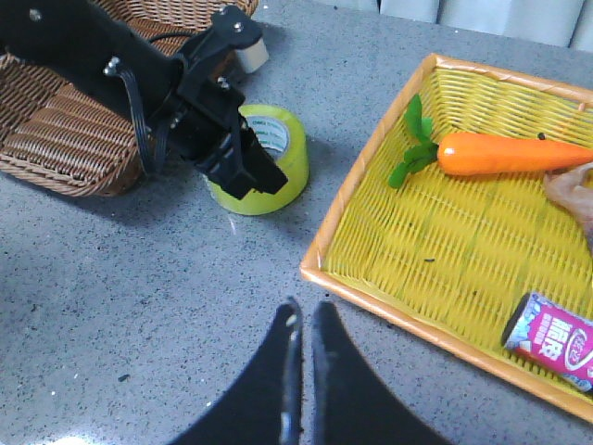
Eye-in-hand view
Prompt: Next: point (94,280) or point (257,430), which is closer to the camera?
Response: point (257,430)

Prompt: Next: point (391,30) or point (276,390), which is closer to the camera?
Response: point (276,390)

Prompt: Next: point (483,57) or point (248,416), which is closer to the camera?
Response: point (248,416)

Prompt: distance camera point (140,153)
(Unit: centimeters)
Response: 32.5

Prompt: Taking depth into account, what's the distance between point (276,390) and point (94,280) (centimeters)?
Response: 40.7

